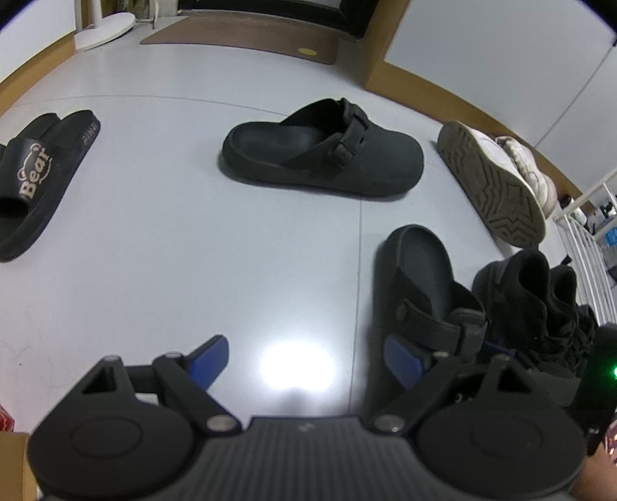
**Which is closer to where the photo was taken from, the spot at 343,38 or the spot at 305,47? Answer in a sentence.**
I'd say the spot at 305,47.

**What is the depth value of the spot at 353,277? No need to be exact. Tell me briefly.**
Looks like 32 centimeters.

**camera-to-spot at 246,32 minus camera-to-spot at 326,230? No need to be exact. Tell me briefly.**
28 centimeters behind.

